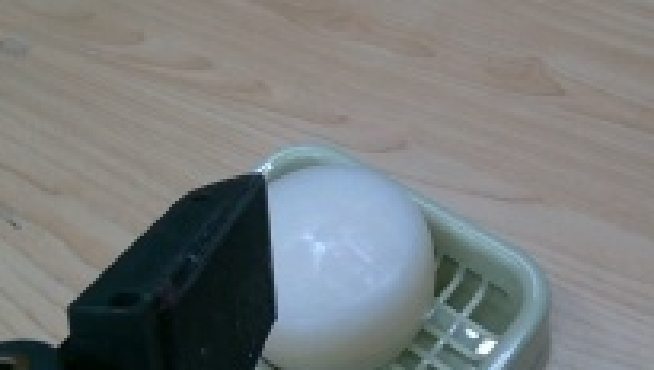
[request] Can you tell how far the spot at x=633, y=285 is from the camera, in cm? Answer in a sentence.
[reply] The depth of the spot at x=633, y=285 is 23.7 cm.
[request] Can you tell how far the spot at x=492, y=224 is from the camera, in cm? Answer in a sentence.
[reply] The depth of the spot at x=492, y=224 is 26.7 cm.
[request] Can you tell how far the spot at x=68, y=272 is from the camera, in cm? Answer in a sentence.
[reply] The depth of the spot at x=68, y=272 is 29.4 cm.
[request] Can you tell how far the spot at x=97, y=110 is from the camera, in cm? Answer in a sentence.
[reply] The depth of the spot at x=97, y=110 is 35.7 cm.
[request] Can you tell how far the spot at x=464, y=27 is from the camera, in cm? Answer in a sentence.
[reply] The depth of the spot at x=464, y=27 is 34.8 cm.
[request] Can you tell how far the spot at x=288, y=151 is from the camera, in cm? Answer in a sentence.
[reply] The depth of the spot at x=288, y=151 is 26.7 cm.
